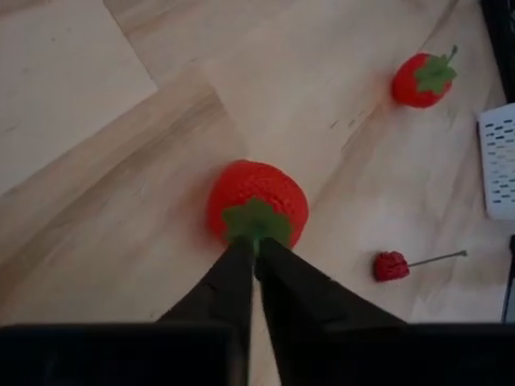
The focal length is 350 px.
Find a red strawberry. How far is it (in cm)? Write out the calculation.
Location: (422, 82)
Opposite edges: (421, 54), (431, 106)
Size in pixels = sqrt((431 - 421)^2 + (106 - 54)^2) = 53 px
Real size: about 3.9 cm
Distance = focal length * real size / size in pixels = 350 * 3.9 / 53 = 25.8 cm
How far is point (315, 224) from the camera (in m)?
0.199
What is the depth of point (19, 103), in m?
0.109
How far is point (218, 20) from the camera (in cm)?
16.4
